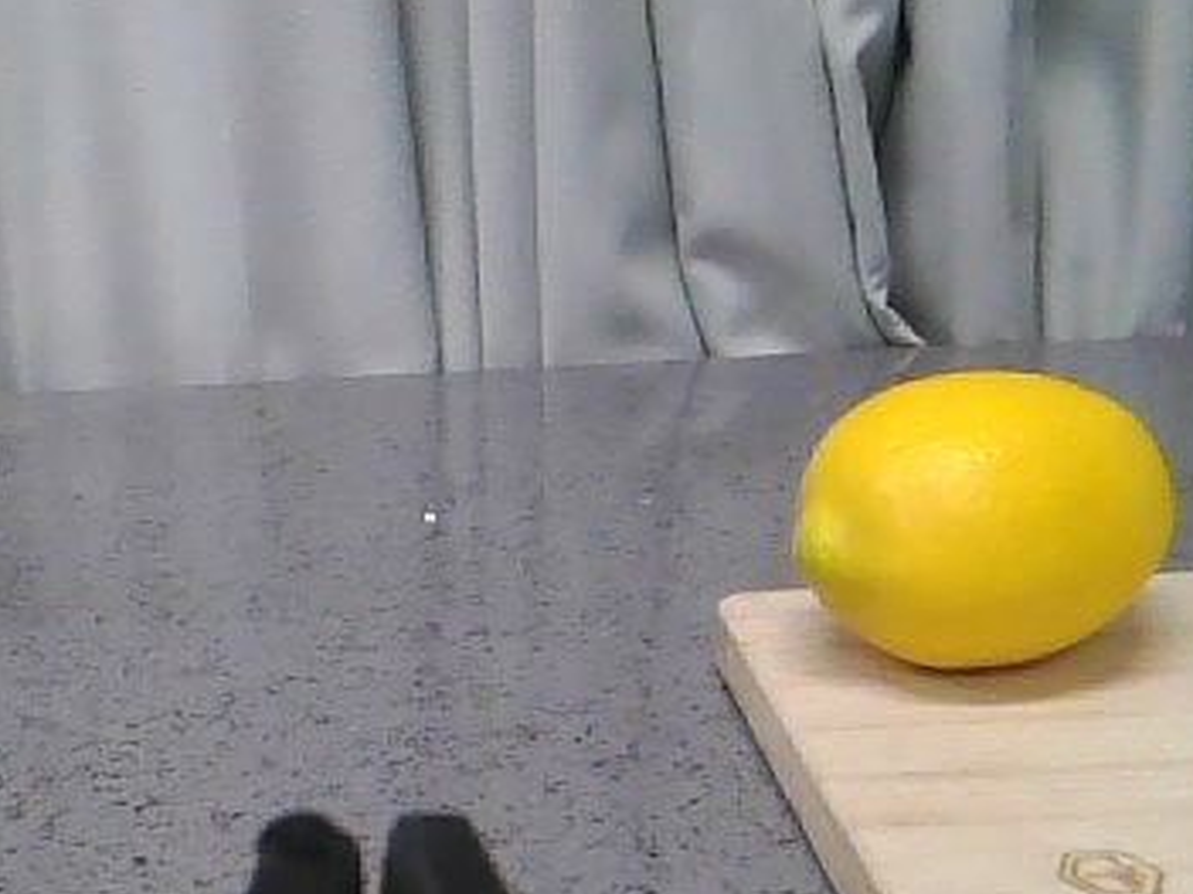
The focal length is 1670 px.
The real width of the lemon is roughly 7.8 centimeters.
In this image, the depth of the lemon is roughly 34.3 centimeters.
